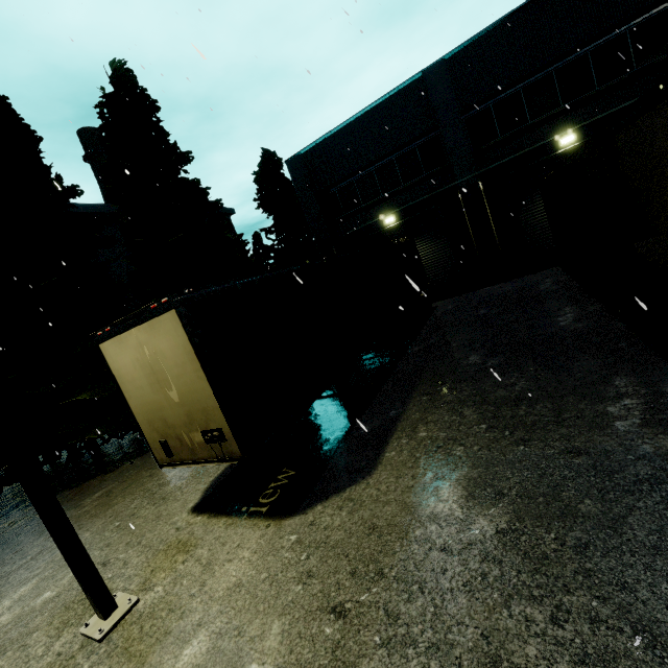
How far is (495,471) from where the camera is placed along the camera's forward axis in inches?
170

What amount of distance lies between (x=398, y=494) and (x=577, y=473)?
7.00ft

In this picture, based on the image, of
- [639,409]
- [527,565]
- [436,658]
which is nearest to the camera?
[436,658]

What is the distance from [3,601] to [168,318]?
5.94 meters

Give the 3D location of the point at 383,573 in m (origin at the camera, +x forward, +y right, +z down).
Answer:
(3.50, 0.52, 2.51)

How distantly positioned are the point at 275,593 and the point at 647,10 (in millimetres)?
20006

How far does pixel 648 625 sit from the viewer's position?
234cm

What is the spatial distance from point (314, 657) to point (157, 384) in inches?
154

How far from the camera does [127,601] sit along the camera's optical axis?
14.5 feet

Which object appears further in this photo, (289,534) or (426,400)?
(426,400)

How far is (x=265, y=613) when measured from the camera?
3572mm

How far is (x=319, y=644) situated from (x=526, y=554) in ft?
6.83

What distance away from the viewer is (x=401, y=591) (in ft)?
10.6

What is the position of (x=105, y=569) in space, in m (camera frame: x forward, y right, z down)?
(5.46, -3.73, 3.85)

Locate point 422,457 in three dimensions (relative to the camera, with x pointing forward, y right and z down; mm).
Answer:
(5160, 1363, 1911)

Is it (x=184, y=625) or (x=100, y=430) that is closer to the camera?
(x=184, y=625)

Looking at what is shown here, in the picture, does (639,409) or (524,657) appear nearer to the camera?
(524,657)

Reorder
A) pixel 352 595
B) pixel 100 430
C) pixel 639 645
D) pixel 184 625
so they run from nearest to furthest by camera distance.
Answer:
pixel 639 645 < pixel 352 595 < pixel 184 625 < pixel 100 430

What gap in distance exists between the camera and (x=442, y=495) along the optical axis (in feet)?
14.0

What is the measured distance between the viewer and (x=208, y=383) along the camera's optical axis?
4.58m

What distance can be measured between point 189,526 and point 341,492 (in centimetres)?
284

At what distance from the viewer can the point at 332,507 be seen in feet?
15.8

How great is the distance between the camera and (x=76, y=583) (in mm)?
5371
